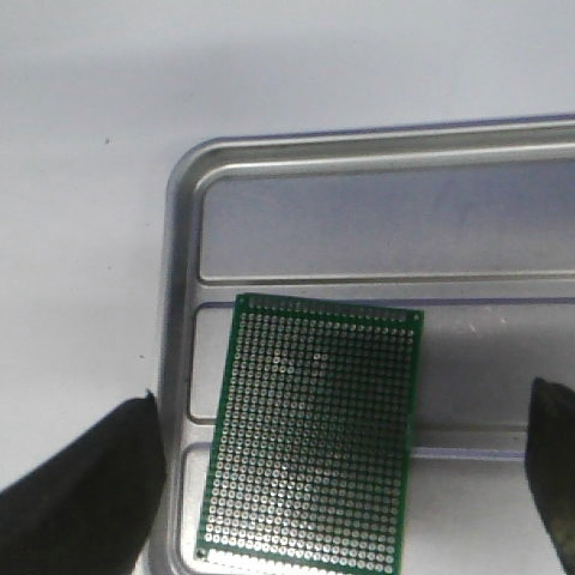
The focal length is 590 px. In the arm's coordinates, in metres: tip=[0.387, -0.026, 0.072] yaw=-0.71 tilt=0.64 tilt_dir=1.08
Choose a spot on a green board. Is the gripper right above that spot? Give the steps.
Green board: pixel (310, 446)
Where the gripper would land: (381, 433)
Gap right in the image ≈ -0.021 m
Gap up in the image ≈ -0.003 m
Image right, in the arm's axes = (cos(yaw), sin(yaw)) = (cos(-0.71), sin(-0.71)) = (0.758, -0.652)
Image up, in the arm's axes = (-sin(yaw), cos(yaw)) = (0.652, 0.758)
Move = gap right × image right + gap up × image up = -0.021 × (0.758, -0.652) + (-0.003) × (0.652, 0.758) = (-0.018, 0.011) m
Goal = tip + move = (0.387, -0.026) + (-0.018, 0.011) = (0.369, -0.015) m
Distance to move = √((-0.018)² + 0.011²) = 0.021 m
Lined up (within 0.02 m)? 0.021 ≥ 0.02, so no
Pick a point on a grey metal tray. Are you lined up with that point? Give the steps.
Grey metal tray: pixel (554, 244)
Where the gripper would land: (381, 433)
Gap right in the image ≈ 0.054 m
Gap up in the image ≈ 0.055 m
Image right, in the arm's axes = (cos(yaw), sin(yaw)) = (cos(-0.71), sin(-0.71)) = (0.758, -0.652)
Image up, in the arm's axes = (-sin(yaw), cos(yaw)) = (0.652, 0.758)
Move = gap right × image right + gap up × image up = 0.054 × (0.758, -0.652) + 0.055 × (0.652, 0.758) = (0.077, 0.006) m
Goal = tip + move = (0.387, -0.026) + (0.077, 0.006) = (0.464, -0.020) m
Distance to move = √(0.077² + 0.006²) = 0.077 m
Lined up (within 0.02 m)? 0.077 ≥ 0.02, so no
